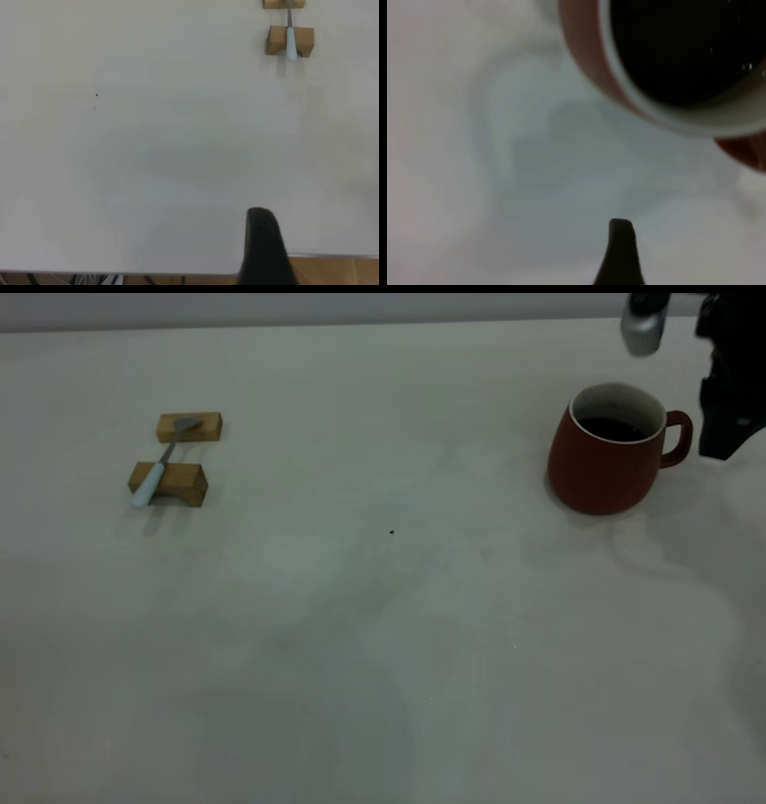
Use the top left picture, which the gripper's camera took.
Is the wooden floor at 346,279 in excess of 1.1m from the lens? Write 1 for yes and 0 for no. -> 1
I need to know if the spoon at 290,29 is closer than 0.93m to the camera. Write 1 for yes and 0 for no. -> 1
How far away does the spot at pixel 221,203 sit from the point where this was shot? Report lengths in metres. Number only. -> 0.474
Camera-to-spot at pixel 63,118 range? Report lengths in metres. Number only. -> 0.528
